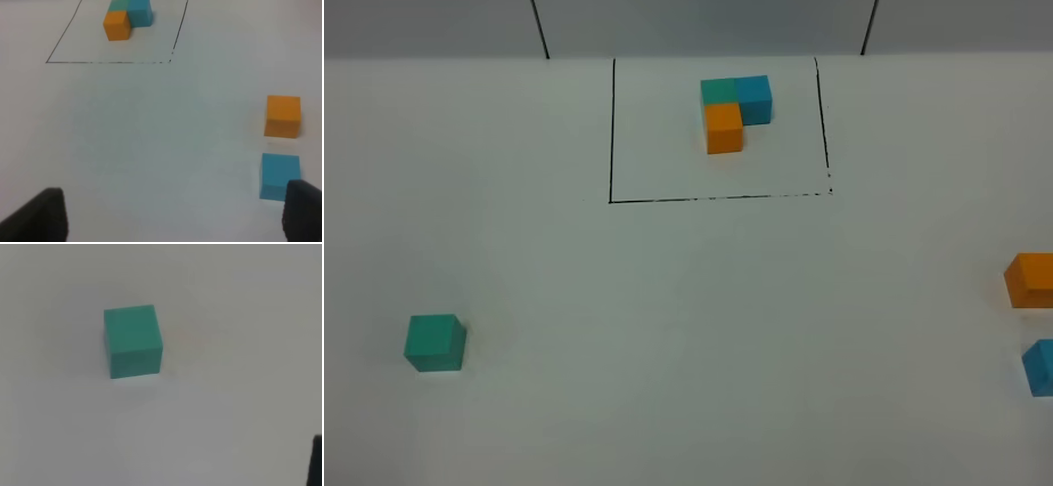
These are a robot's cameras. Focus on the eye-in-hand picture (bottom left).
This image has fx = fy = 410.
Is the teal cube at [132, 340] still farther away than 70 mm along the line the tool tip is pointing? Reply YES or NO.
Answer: YES
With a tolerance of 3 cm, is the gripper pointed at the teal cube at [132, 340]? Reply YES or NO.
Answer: NO
